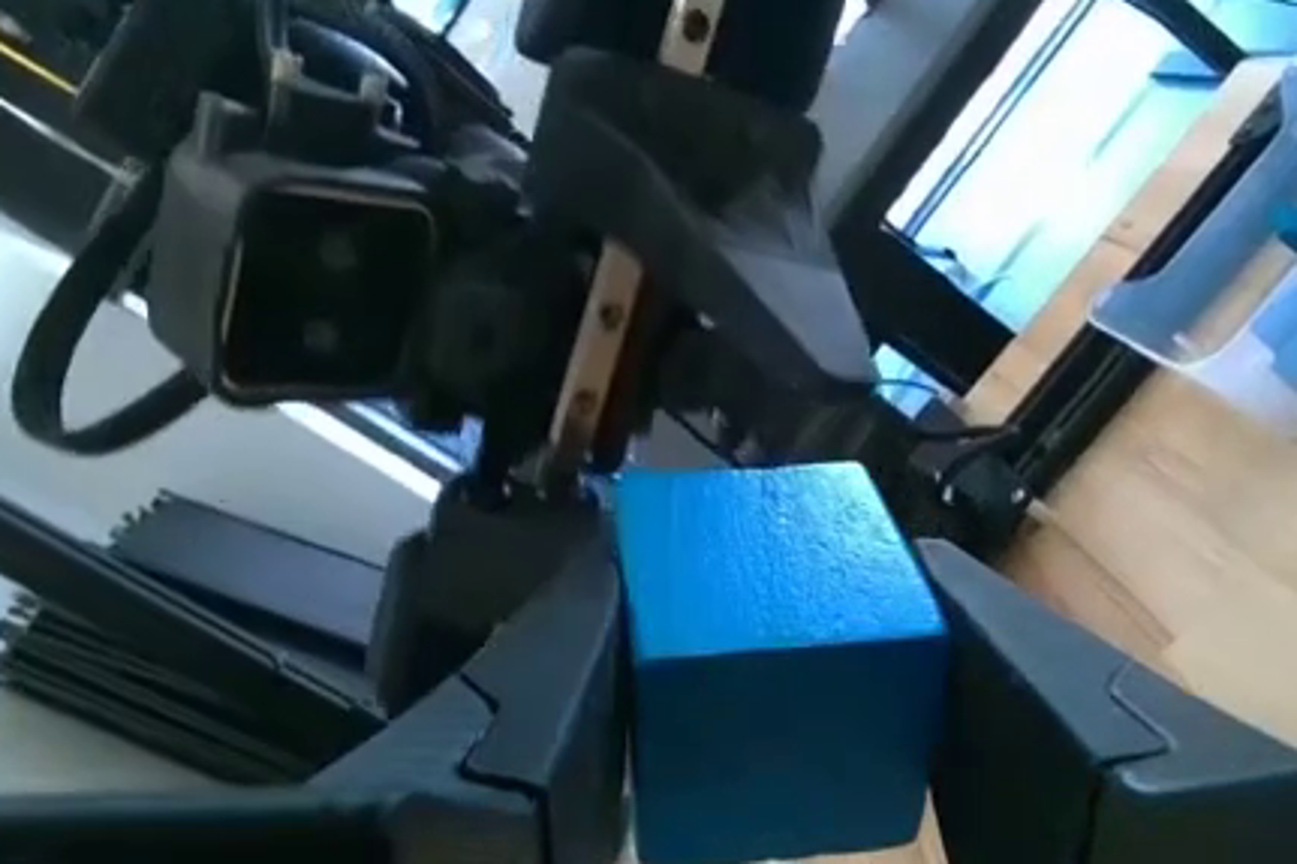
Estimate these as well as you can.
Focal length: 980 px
Prompt: Does the blue block located at [783, 615] fit in 1 cm of space side to side? (Y/N)
Response: N.

